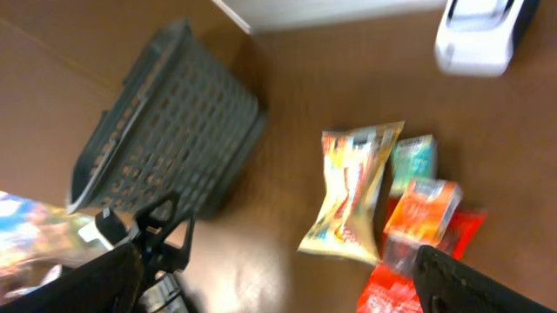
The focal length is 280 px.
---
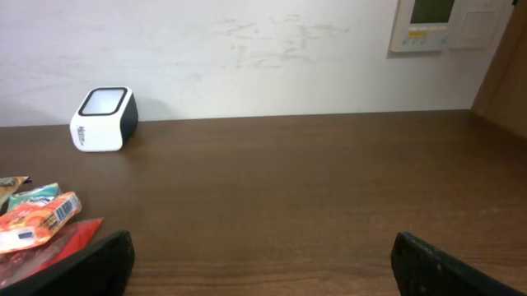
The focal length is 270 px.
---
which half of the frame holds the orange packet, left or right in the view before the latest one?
right

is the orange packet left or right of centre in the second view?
left

